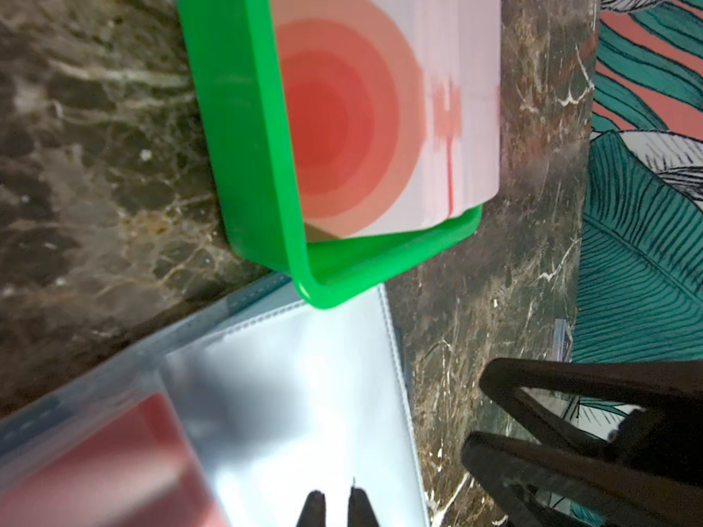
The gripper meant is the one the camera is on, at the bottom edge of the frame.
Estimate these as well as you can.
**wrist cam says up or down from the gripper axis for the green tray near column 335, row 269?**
up

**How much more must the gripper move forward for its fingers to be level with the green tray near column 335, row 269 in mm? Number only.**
18

